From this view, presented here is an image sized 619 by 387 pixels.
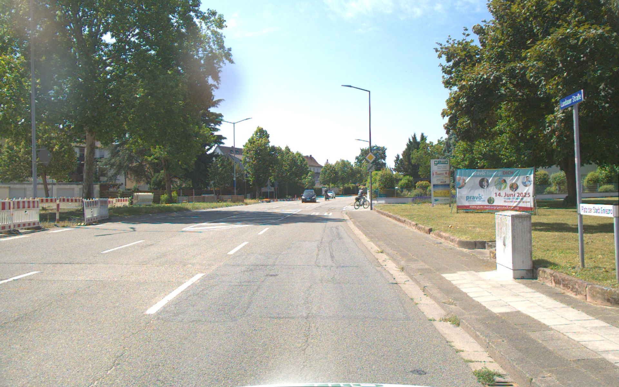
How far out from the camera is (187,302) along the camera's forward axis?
23.3 ft

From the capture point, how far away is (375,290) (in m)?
7.95

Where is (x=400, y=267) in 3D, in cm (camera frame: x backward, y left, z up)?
(-1021, -169, -145)

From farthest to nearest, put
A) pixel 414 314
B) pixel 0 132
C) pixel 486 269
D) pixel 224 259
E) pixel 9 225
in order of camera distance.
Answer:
pixel 0 132
pixel 9 225
pixel 224 259
pixel 486 269
pixel 414 314

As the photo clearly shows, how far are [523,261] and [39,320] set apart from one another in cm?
672

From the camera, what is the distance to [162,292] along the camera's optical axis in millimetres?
7838

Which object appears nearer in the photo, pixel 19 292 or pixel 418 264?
pixel 19 292

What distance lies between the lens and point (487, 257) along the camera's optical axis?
10.6 m

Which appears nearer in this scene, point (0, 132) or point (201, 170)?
point (0, 132)

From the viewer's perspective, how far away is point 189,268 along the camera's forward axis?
10.2 m

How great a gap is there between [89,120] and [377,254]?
2346cm

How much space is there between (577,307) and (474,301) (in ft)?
4.15

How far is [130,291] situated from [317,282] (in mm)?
2948

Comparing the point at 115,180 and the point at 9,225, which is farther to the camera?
the point at 115,180

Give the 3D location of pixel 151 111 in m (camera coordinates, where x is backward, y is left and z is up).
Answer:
(-28.14, 8.82, 4.08)

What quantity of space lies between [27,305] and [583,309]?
695 cm

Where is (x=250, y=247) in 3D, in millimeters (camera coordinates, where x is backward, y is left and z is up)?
(-13961, 1729, -1465)

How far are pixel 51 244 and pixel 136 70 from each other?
17.2m

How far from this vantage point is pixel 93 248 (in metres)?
13.4

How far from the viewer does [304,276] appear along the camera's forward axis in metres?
9.27

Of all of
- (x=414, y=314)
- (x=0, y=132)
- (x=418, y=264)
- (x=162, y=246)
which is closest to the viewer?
(x=414, y=314)

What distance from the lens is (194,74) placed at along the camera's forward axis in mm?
31933

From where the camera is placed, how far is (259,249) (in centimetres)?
1351
